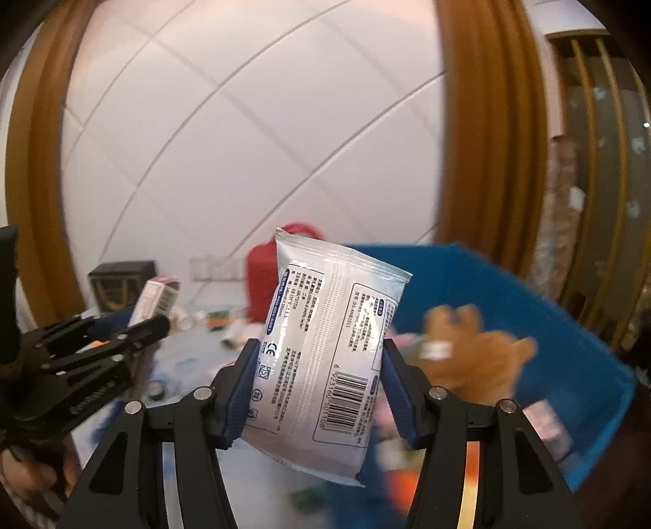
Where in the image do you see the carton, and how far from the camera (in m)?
(152,303), 0.158 m

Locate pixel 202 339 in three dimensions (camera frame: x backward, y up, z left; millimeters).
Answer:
(-642, -177, 338)

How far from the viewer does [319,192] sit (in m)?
0.722

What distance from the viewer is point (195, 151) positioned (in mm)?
616

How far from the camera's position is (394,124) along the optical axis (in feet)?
2.142

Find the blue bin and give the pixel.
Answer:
[570, 337]

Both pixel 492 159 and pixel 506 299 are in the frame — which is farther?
pixel 492 159

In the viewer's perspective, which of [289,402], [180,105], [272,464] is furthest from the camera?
[180,105]

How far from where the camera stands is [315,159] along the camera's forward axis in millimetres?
679

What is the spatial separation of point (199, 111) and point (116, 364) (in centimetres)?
76.0

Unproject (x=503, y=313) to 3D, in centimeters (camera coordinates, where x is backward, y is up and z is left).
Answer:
(-39.1, -7.0, -35.2)

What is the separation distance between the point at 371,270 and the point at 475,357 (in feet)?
0.743

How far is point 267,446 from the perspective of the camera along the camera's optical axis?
0.094m

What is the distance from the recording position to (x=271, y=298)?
66.3 centimetres

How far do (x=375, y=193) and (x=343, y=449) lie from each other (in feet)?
2.448

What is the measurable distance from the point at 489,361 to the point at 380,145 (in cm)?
66.6

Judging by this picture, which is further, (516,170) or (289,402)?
(516,170)

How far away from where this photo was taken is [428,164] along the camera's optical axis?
715 millimetres

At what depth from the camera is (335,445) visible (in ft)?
0.318

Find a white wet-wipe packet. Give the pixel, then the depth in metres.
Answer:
(325, 349), 0.112 metres
